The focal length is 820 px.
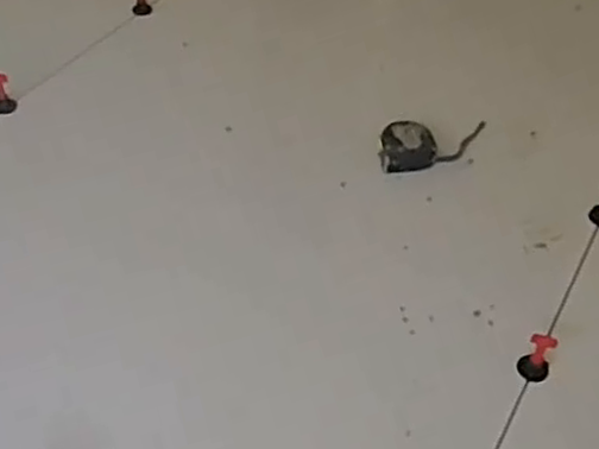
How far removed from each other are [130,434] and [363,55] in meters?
0.681

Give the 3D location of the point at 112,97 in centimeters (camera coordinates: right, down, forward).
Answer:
(-26.4, -17.9, 114.5)

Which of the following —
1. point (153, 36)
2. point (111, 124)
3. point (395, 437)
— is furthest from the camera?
point (153, 36)

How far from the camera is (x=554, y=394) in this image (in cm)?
81.7

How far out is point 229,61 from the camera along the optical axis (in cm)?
120.9

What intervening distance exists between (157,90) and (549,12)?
0.657 metres

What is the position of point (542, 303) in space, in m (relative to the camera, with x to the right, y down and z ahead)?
(0.267, 0.087, 0.900)

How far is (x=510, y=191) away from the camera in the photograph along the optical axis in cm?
103.1

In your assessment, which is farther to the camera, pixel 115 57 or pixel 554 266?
pixel 115 57

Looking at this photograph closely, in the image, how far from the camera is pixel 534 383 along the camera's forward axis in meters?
0.825

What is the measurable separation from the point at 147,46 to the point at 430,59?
16.73 inches

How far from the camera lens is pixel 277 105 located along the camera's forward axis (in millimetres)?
1128

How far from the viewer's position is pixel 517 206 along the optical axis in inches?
39.90

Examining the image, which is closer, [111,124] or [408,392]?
[408,392]

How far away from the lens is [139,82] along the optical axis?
1.176 meters

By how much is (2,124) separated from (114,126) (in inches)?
5.78

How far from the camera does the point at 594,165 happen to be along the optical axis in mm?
1073

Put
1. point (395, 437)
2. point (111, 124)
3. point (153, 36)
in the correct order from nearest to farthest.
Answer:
point (395, 437)
point (111, 124)
point (153, 36)

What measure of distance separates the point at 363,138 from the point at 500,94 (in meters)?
0.224

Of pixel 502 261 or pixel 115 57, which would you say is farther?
pixel 115 57

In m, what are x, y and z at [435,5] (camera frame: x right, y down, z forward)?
(0.215, -0.347, 1.293)

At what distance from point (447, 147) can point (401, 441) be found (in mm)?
446

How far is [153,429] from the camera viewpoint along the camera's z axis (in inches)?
29.88
